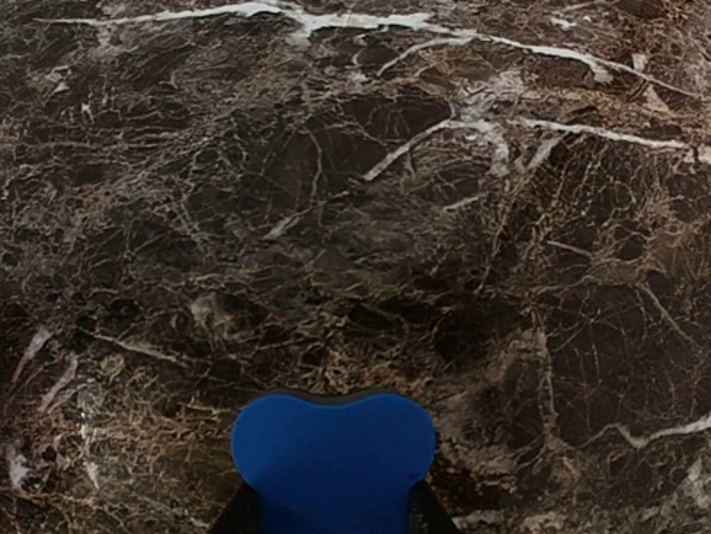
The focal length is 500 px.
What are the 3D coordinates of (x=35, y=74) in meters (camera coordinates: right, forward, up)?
(-0.146, 0.183, 0.087)

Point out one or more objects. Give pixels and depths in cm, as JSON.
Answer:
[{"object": "blue eraser block", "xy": [333, 479], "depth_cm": 8.6}]

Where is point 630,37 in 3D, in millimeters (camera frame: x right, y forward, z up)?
(139, 204, 112)

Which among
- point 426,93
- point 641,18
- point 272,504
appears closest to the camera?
point 272,504

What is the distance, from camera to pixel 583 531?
134 mm

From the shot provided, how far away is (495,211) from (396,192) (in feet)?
0.116

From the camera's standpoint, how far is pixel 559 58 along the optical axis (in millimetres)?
195

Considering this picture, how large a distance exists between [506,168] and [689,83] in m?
0.124

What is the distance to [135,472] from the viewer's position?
0.136m

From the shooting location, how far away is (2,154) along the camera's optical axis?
0.170 meters

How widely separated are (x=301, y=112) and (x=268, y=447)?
0.425 feet

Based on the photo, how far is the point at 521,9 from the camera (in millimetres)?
204

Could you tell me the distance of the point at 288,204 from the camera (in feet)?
0.548

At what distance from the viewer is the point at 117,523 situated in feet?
0.427

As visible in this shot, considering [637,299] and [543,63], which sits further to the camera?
[543,63]

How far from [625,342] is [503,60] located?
123mm

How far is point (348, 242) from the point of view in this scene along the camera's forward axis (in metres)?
0.163

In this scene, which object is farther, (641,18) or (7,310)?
(641,18)
